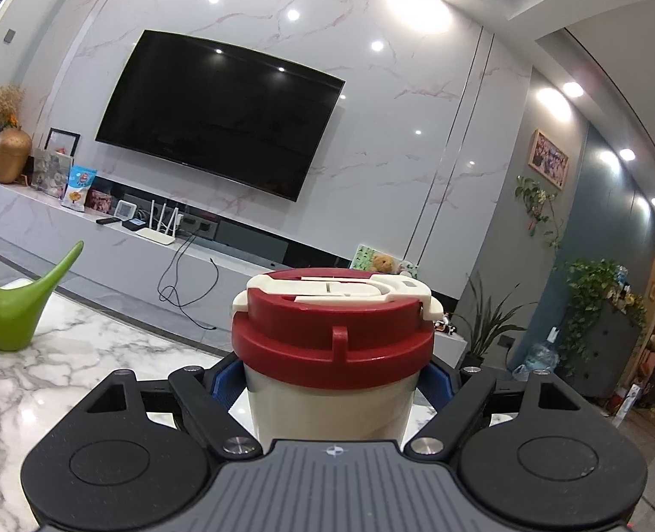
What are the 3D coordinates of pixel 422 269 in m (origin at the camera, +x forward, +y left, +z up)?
(1.787, -0.547, -0.019)

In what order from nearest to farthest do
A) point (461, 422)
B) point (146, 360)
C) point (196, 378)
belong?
1. point (461, 422)
2. point (196, 378)
3. point (146, 360)

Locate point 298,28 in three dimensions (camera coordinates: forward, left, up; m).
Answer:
(1.401, 0.165, 1.310)

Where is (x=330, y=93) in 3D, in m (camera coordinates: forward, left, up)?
(1.429, -0.011, 0.859)

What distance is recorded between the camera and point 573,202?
1.890 m

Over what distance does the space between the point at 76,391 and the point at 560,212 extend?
2.656 metres

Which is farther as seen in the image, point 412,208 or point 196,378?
point 412,208

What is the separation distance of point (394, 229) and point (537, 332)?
145.2cm

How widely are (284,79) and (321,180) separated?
0.563 meters

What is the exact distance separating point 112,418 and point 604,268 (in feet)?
9.476

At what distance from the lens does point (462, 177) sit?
1.714 m

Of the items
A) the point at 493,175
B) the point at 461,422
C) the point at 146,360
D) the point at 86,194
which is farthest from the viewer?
the point at 493,175

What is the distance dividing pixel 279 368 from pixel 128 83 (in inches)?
71.61

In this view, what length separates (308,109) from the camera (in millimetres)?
1431

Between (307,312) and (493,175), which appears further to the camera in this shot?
(493,175)

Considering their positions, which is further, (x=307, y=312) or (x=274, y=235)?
(x=274, y=235)

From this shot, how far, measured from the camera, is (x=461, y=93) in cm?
160.7

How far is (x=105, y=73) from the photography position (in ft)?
4.106

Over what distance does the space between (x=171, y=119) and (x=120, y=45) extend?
723mm

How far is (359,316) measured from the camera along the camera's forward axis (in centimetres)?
9.5

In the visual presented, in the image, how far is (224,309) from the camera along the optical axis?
1412mm

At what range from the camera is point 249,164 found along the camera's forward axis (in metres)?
1.447

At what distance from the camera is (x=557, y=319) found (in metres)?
2.028
